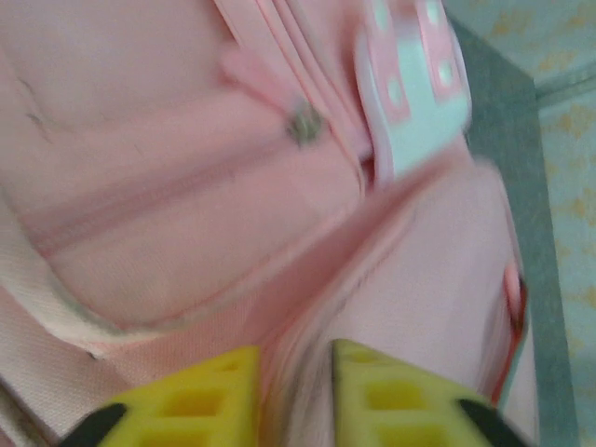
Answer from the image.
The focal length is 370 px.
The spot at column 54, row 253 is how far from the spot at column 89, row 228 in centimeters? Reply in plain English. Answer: Best guess: 1.1 centimeters.
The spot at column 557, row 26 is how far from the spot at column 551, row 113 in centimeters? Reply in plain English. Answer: Best guess: 18.4 centimeters.
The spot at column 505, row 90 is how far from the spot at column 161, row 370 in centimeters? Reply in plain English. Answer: Best guess: 58.9 centimeters.
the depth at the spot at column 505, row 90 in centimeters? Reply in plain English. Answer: 52.3 centimeters from the camera.
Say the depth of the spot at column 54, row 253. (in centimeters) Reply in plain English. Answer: Maybe 9.8 centimeters.
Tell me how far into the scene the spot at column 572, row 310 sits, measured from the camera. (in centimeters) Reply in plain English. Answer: That's 57.8 centimeters.
